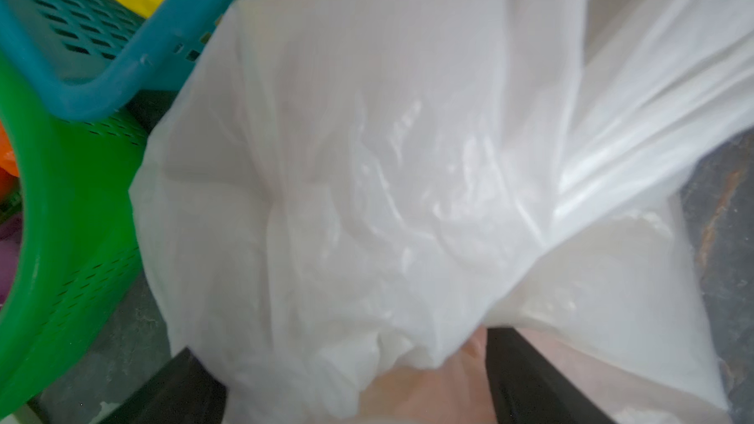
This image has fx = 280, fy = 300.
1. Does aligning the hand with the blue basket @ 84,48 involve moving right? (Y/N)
N.
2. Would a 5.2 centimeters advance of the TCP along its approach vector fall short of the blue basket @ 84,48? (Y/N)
Y.
